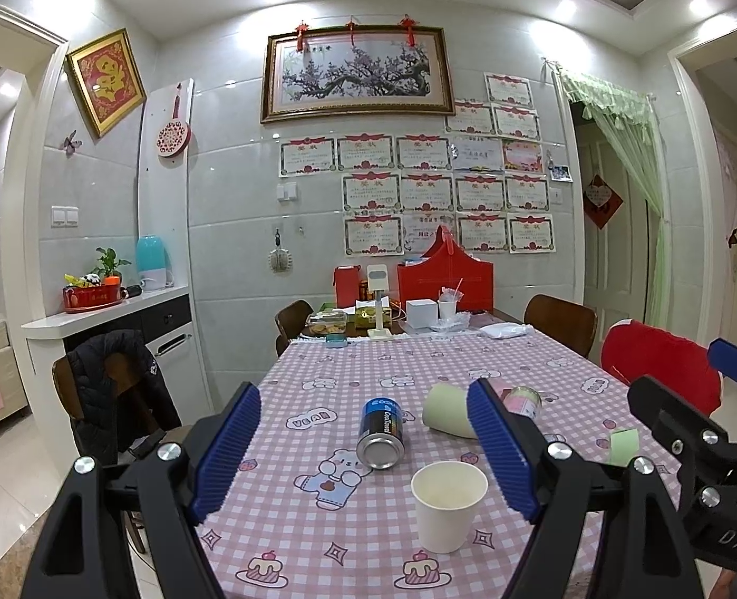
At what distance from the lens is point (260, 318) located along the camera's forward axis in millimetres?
1605

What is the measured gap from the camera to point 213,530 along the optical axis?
28.3cm

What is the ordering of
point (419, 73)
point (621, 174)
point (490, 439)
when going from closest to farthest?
point (490, 439)
point (419, 73)
point (621, 174)

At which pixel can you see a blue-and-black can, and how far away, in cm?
(382, 432), 41.3 cm

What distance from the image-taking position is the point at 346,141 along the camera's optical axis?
1.469 meters

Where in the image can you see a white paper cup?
(447, 502)

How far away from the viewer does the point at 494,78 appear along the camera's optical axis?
4.593ft

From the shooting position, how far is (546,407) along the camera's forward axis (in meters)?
0.535

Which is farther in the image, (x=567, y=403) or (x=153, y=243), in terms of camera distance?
(x=153, y=243)

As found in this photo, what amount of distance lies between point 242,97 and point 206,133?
0.276 metres

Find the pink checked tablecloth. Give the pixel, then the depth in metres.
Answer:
(359, 542), 0.286 metres

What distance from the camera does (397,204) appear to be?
1.521m

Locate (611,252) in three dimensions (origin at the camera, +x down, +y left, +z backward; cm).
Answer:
(-36.6, -189.8, -199.9)

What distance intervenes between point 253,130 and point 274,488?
5.345 feet

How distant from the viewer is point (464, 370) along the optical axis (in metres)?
0.757

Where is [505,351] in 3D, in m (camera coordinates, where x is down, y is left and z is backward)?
(0.148, -0.390, -0.863)

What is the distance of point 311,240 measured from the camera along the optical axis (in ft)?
5.073

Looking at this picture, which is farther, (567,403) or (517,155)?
(517,155)

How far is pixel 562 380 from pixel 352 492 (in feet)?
1.762

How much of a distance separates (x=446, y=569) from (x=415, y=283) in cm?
120.4
